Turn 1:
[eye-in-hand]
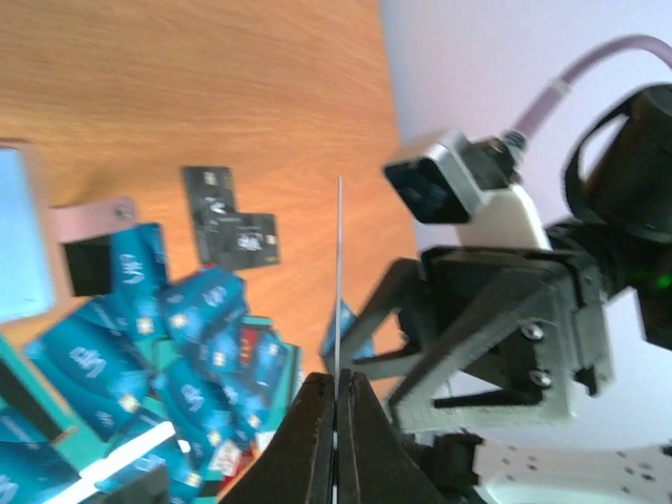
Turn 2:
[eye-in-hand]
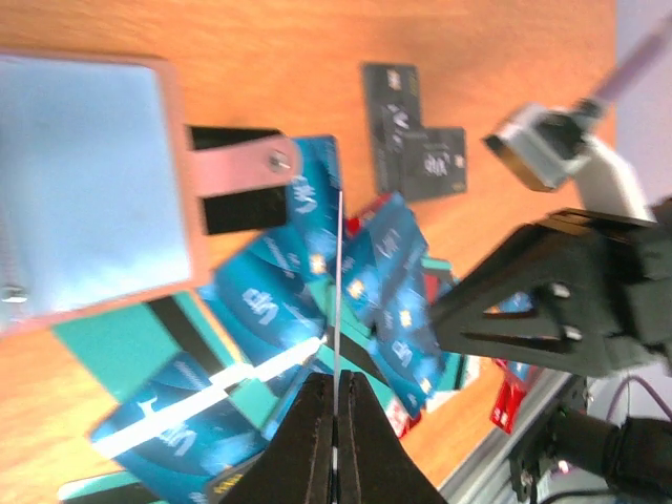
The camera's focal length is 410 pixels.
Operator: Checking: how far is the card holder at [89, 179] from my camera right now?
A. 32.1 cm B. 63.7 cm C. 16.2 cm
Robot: C
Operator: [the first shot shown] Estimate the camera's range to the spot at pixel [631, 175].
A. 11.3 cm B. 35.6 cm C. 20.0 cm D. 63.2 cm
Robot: C
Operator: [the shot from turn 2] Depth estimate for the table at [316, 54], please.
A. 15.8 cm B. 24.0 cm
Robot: B
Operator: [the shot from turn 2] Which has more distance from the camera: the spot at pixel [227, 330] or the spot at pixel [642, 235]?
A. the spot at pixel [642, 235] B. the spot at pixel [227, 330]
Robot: B
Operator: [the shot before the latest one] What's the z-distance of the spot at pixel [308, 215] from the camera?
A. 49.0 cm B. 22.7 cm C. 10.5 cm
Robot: A
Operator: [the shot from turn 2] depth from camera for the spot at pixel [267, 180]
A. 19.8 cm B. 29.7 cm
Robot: A
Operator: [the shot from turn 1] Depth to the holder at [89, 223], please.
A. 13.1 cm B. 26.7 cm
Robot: B
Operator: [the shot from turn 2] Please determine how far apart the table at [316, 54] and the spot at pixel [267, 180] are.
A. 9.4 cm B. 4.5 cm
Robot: A
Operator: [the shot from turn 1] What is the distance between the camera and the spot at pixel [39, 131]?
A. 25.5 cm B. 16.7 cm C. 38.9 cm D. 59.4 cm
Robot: A
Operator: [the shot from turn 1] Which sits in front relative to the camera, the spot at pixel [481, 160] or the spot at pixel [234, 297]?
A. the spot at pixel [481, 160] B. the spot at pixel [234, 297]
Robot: A
